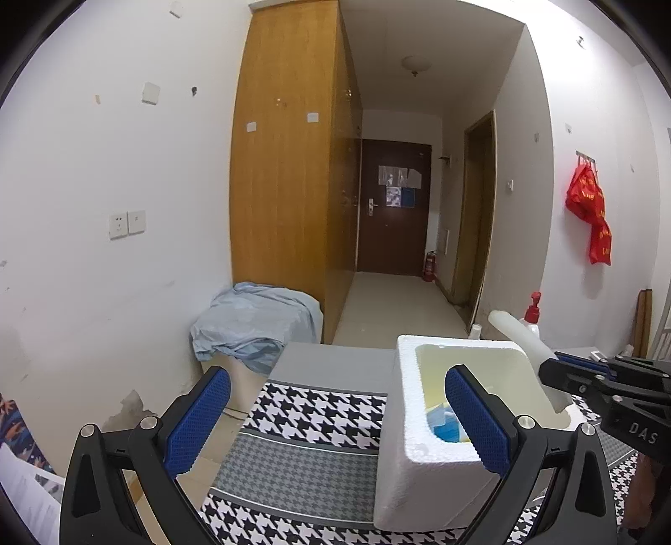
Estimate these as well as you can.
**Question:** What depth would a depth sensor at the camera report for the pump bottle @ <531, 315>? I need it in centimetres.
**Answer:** 35.1

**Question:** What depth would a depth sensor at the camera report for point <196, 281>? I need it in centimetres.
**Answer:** 115.6

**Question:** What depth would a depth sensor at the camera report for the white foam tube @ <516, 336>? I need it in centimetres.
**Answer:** 17.0

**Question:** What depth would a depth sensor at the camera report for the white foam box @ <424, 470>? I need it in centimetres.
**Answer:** 13.1

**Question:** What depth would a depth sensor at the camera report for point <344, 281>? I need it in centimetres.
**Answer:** 250.1

